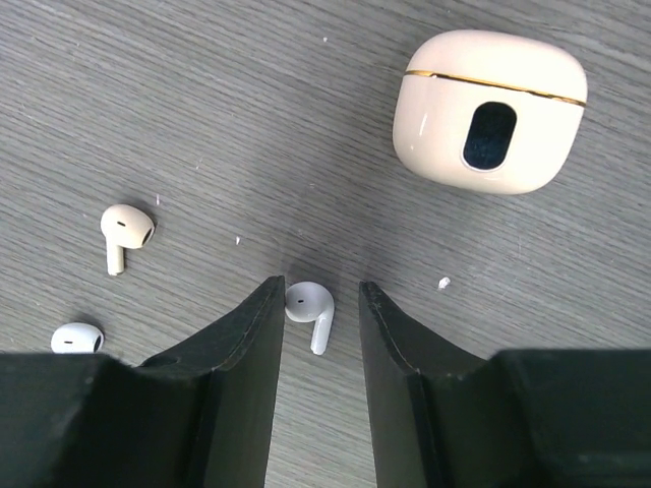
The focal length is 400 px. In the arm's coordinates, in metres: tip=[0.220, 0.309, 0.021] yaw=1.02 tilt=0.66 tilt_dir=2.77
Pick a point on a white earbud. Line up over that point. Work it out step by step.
White earbud: pixel (127, 228)
Spot straight below the gripper: (319, 291)
Offset right in the picture ≈ -0.069 m
Offset up in the picture ≈ 0.023 m
Picture right, in the arm's axes = (cos(yaw), sin(yaw)) = (cos(1.02), sin(1.02)) = (0.523, 0.852)
Picture up, in the arm's axes = (-sin(yaw), cos(yaw)) = (-0.852, 0.523)
Move = offset right × picture right + offset up × picture up = -0.069 × (0.523, 0.852) + 0.023 × (-0.852, 0.523) = (-0.056, -0.047) m
Goal = tip + move = (0.220, 0.309) + (-0.056, -0.047) = (0.164, 0.262) m
Length of the move = √((-0.056)² + (-0.047)²) = 0.073 m
Lined up to begin with (within 0.02 m)? 0.073 ≥ 0.02, so no
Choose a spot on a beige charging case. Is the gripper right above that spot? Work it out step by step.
Beige charging case: pixel (491, 102)
Spot straight below the gripper: (319, 291)
Offset right in the picture ≈ 0.051 m
Offset up in the picture ≈ 0.066 m
Picture right, in the arm's axes = (cos(yaw), sin(yaw)) = (cos(1.02), sin(1.02)) = (0.523, 0.852)
Picture up, in the arm's axes = (-sin(yaw), cos(yaw)) = (-0.852, 0.523)
Move = offset right × picture right + offset up × picture up = 0.051 × (0.523, 0.852) + 0.066 × (-0.852, 0.523) = (-0.030, 0.078) m
Goal = tip + move = (0.220, 0.309) + (-0.030, 0.078) = (0.190, 0.387) m
Length of the move = √((-0.030)² + 0.078²) = 0.084 m
Lined up (within 0.02 m)? 0.084 ≥ 0.02, so no
